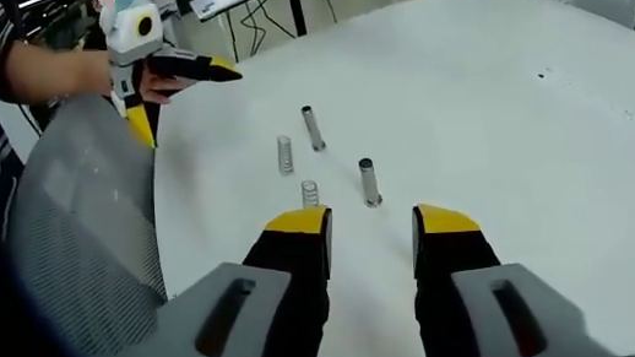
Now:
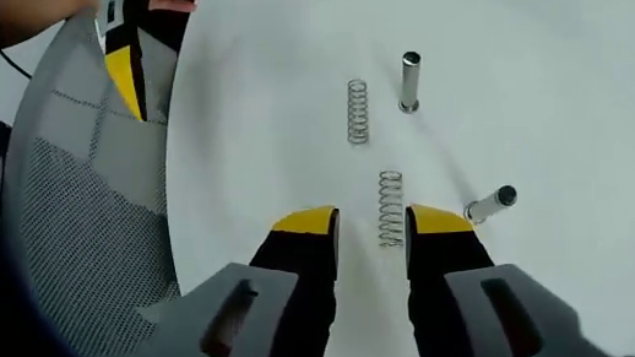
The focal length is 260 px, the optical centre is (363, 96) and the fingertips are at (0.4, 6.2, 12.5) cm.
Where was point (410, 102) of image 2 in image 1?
[318, 143]
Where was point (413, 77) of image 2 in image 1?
[313, 123]
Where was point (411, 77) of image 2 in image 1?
[311, 123]
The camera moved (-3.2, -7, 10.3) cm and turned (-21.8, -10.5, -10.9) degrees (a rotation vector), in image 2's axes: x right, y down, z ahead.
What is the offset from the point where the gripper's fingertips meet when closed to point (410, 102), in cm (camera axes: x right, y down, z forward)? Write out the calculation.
Match in image 1: (318, 143)
Lens distortion: small
Corrected for the turn = (318, 143) rotated by (21.8, 10.5, 10.9) degrees = (368, 38)
Disparity in y = 38 − 102 = -64 px
Pixels from centre = 38 − 96 = -58 px
Depth = (focal length × move down − pixels from centre × move ahead) ÷ disparity = (260 × (-7) − (-58) × 10.3) ÷ (-64) = (-1820 − (-597.4)) ÷ (-64) = -1222.6 ÷ (-64) = 19.1 cm
Right of the camera = (x − centre x) × depth ÷ focal length = (410 − 363) × 19.1 ÷ 260 = 3.5 cm
Down from the camera = (y − centre y) × depth ÷ focal length = (102 − 96) × 19.1 ÷ 260 = 0.4 cm
From the fingertips = (right, down, depth) − fingertips = (3.5, 0.4, 19.1) − (0.4, 6.2, 12.5) = (3.1, -5.8, 6.6) cm
Would closing now pinch that exact spot? no
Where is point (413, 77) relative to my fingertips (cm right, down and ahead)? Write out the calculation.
Match in image 1: (313, 123)
Lens distortion: small
Corrected for the turn = (313, 123) rotated by (21.8, 10.5, 10.9) degrees = (366, 17)
Disparity in y = 17 − 77 = -60 px
Pixels from centre = 17 − 96 = -79 px
Depth = (focal length × move down − pixels from centre × move ahead) ÷ disparity = (260 × (-7) − (-79) × 10.3) ÷ (-60) = (-1820 − (-813.7)) ÷ (-60) = -1006.3 ÷ (-60) = 16.8 cm
Right of the camera = (x − centre x) × depth ÷ focal length = (413 − 363) × 16.8 ÷ 260 = 3.2 cm
Down from the camera = (y − centre y) × depth ÷ focal length = (77 − 96) × 16.8 ÷ 260 = -1.2 cm
From the fingertips = (right, down, depth) − fingertips = (3.2, -1.2, 16.8) − (0.4, 6.2, 12.5) = (2.8, -7.4, 4.3) cm
Would closing now pinch that exact spot? no
